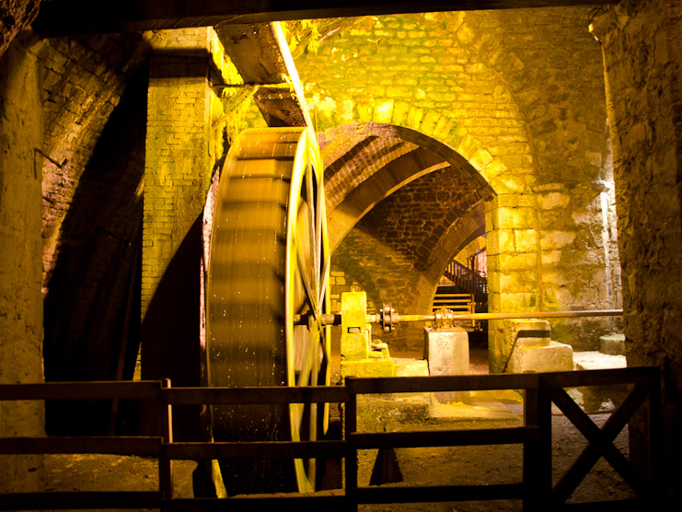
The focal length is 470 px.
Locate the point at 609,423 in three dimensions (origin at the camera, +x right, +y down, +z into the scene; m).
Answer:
(1.21, 0.75, 2.08)

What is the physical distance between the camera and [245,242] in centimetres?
316

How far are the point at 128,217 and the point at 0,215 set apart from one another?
403 cm

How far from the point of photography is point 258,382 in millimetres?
2904

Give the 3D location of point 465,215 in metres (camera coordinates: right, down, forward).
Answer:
(3.07, -0.99, 11.46)

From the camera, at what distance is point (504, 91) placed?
5.97 meters

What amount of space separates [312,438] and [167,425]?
5.35 ft

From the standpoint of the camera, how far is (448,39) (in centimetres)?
596

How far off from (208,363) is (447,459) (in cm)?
172

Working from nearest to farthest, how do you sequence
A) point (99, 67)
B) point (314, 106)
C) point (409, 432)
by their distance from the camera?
point (409, 432) < point (99, 67) < point (314, 106)

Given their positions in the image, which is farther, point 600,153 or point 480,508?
point 600,153

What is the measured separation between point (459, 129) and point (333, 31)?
1980mm

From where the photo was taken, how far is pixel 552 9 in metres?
5.93

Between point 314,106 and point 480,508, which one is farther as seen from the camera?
point 314,106

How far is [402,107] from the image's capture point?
5840 millimetres

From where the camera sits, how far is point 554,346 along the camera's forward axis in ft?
16.4

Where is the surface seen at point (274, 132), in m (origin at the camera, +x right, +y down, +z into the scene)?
(-0.54, -1.02, 3.88)

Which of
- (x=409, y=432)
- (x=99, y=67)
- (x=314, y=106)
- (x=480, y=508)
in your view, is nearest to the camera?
(x=409, y=432)

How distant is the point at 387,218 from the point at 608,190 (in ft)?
19.4

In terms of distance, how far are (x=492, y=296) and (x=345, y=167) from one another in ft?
13.7

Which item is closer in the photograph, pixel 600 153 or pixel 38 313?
pixel 38 313

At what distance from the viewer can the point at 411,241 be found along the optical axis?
11.4 metres

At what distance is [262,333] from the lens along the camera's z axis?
2.96 meters
